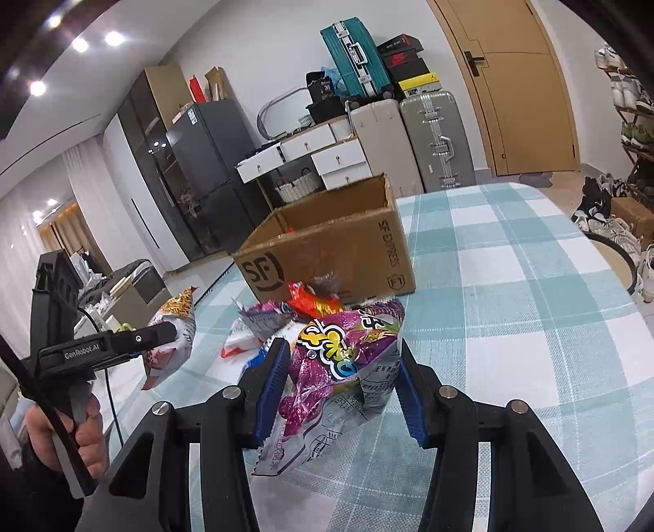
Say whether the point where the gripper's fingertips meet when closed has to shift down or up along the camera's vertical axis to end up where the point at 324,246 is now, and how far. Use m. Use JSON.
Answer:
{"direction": "up", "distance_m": 0.075}

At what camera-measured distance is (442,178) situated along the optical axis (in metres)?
1.37

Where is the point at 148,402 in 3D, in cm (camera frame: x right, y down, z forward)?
(-29.0, 18.0, 26.8)

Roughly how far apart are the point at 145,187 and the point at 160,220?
1.625 feet

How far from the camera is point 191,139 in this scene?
164.0 centimetres

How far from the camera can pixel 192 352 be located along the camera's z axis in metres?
0.34

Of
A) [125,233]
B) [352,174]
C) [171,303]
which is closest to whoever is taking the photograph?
[171,303]

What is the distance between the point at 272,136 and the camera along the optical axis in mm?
1954

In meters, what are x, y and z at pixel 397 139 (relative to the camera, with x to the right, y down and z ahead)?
(0.358, -0.885, 1.326)

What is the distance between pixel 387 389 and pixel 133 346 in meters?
0.20

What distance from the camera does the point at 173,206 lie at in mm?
2314

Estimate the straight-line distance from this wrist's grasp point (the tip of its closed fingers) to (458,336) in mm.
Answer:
128

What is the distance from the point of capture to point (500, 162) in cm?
153.7

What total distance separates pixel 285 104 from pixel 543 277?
2.27 meters

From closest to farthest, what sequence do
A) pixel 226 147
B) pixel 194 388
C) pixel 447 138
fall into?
pixel 194 388 → pixel 447 138 → pixel 226 147

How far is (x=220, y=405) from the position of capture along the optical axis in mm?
65

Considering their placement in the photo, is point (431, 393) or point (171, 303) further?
point (171, 303)

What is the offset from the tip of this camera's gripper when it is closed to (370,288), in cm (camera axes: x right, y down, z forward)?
(3.3, -3.2, 14.8)

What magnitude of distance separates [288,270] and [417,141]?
4.638 feet

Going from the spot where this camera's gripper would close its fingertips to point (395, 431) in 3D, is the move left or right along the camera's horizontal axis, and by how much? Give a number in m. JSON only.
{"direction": "right", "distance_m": 0.040}

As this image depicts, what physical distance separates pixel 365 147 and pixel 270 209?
3.627 feet

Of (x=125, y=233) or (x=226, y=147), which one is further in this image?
(x=125, y=233)

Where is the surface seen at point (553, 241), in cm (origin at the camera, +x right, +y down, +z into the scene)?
(28.2, -5.7, 23.7)

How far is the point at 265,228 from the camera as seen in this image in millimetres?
364

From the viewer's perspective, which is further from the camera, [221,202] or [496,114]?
[221,202]

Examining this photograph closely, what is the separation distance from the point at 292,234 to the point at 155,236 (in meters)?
3.51

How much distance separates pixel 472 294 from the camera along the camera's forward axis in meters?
0.23
